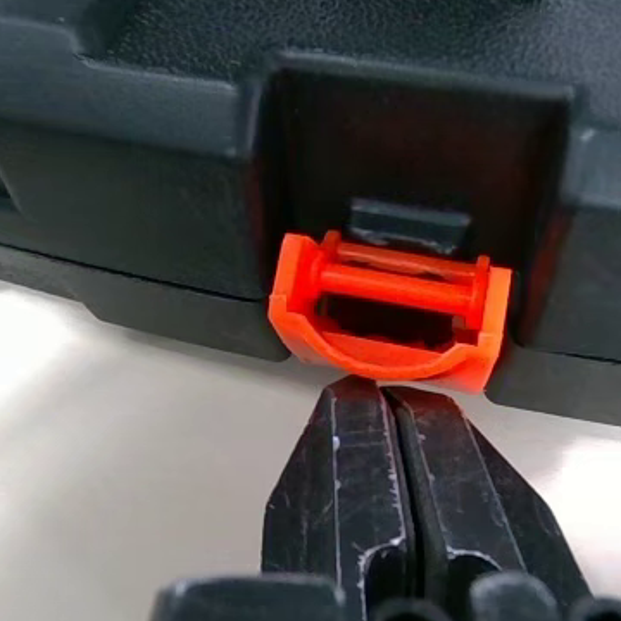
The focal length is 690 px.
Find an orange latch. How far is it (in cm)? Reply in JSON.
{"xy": [470, 294], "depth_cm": 7.7}
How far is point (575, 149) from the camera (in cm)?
6.5
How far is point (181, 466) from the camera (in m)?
0.119
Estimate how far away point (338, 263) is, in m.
0.082
